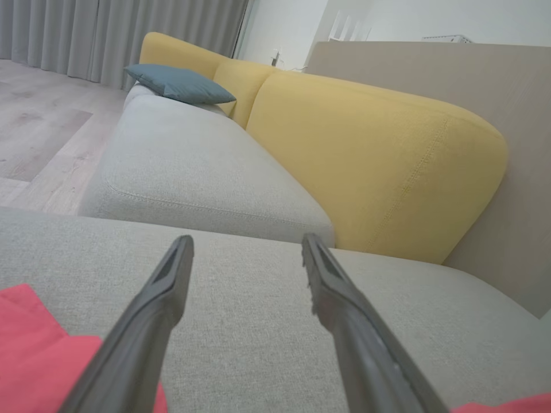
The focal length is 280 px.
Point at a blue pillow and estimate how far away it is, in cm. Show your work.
Pixel: (178, 84)
Edges: (124, 69), (235, 99)
Apparent span = sqrt((235 - 124)^2 + (99 - 69)^2) = 115 px
True span: about 65.5 cm
Distance from the camera = focal length * true span / apparent span = 280 * 65.5 / 115 = 159.5 cm
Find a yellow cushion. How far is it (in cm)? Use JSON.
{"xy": [395, 156], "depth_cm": 62.1}
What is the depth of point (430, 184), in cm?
59.6
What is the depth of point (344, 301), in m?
0.074
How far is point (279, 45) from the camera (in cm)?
209.3
